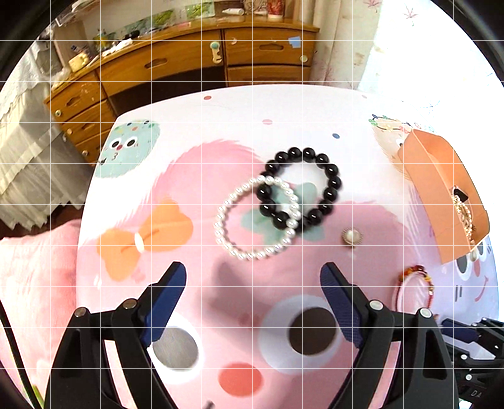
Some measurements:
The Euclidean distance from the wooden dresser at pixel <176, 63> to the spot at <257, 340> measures 778 millimetres.
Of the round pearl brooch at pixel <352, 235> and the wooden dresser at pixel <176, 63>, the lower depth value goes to the round pearl brooch.
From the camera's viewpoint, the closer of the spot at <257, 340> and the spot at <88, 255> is the spot at <257, 340>.
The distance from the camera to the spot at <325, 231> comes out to 164 millimetres.
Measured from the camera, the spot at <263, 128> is 222 millimetres away.
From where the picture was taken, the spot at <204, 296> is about 140 millimetres away.
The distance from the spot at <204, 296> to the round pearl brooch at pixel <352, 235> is 139 millimetres.
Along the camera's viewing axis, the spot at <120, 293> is 137 millimetres out.
